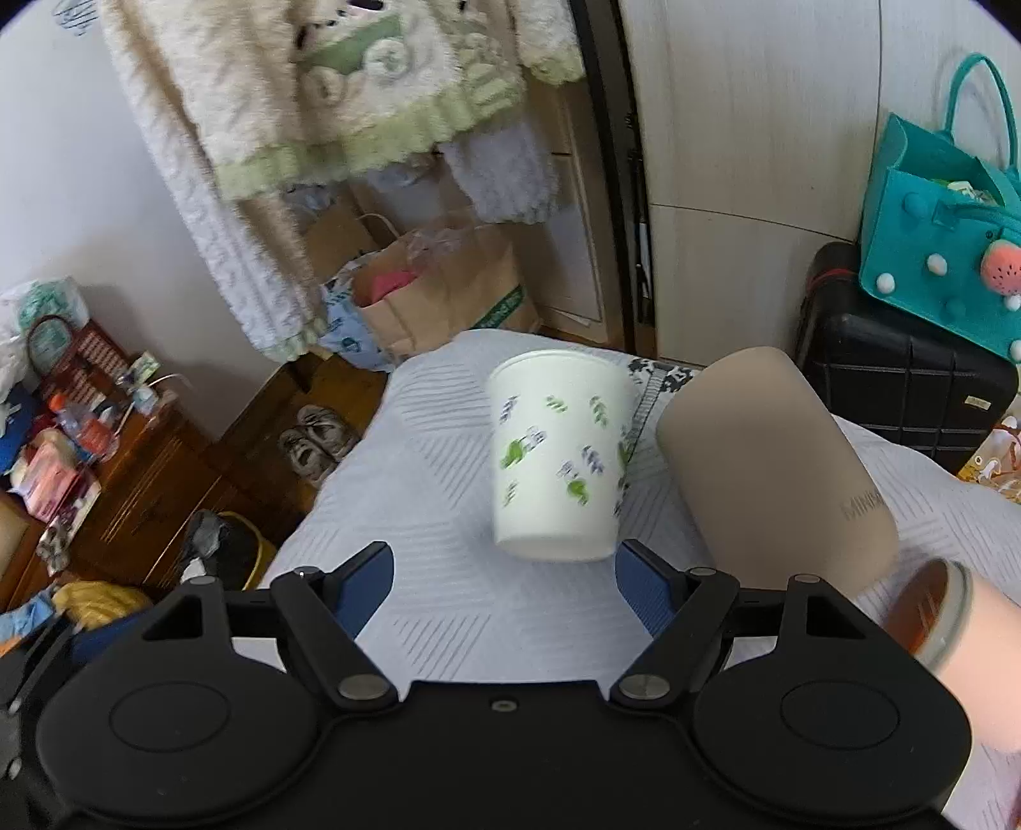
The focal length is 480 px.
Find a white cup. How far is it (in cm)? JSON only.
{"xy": [561, 407], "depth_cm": 19.5}
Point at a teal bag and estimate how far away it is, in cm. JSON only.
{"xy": [894, 278], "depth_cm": 39.5}
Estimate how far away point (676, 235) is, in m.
0.710
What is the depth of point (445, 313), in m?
0.840
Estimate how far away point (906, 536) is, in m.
0.173
